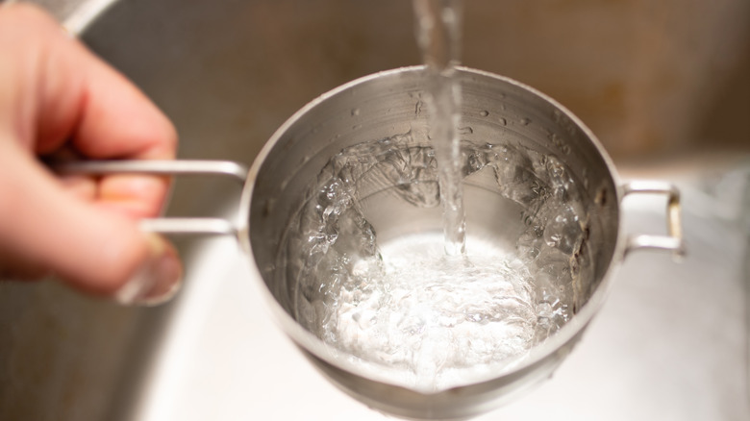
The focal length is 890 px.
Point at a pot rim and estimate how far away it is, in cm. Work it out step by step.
Position in the image: (380, 377)
Endpoints: (238, 230), (613, 270)
Size in pixels = sqrt((613 - 238)**2 + (270 - 230)**2) = 377 px
Actual size ~ 9.7 cm
Depth = focal length * actual size / size in pixels = 890 * 9.7 / 377 = 22.9 cm
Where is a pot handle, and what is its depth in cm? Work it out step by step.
Position in the image: (167, 169)
Endpoints: (50, 163), (237, 227)
Size in pixels = sqrt((237 - 50)**2 + (227 - 163)**2) = 198 px
Actual size ~ 5.5 cm
Depth = focal length * actual size / size in pixels = 890 * 5.5 / 198 = 24.7 cm
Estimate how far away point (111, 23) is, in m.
0.32
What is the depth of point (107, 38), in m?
0.32
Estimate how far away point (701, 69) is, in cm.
37.1
